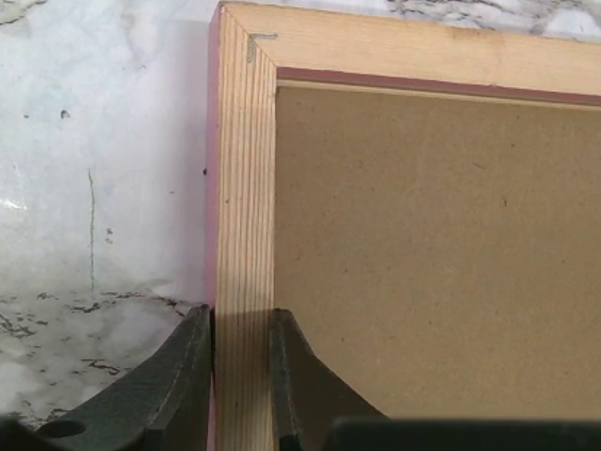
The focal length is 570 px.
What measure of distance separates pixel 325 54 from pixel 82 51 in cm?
6.3

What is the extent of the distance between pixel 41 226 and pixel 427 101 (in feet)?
0.37

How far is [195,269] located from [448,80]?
8.6 centimetres

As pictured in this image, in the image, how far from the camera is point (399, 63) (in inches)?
6.01

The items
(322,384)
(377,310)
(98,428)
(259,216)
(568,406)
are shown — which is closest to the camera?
(98,428)

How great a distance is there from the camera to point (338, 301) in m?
0.16

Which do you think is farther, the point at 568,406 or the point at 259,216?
the point at 568,406

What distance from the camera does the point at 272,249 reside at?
5.67 inches

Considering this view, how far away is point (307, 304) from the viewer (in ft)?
0.52

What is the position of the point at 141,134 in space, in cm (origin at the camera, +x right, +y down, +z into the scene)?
(-4.3, -2.4, 15.3)

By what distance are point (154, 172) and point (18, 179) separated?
0.04 metres

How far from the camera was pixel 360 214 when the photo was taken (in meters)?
0.16

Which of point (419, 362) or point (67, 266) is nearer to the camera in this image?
point (67, 266)

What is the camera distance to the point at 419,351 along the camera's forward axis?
169mm

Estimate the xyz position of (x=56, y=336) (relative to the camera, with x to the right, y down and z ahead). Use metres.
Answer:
(-0.065, 0.030, 0.148)

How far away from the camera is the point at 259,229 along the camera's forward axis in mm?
142

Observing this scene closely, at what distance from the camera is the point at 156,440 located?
2.74 inches

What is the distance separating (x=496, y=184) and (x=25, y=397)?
0.15m

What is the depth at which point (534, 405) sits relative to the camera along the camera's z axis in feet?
0.60

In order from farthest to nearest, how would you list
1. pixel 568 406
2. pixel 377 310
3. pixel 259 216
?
pixel 568 406 → pixel 377 310 → pixel 259 216

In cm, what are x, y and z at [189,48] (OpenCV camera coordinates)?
(-3.0, -4.8, 15.6)

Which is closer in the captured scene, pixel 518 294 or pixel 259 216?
pixel 259 216

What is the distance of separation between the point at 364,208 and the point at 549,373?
0.270 feet
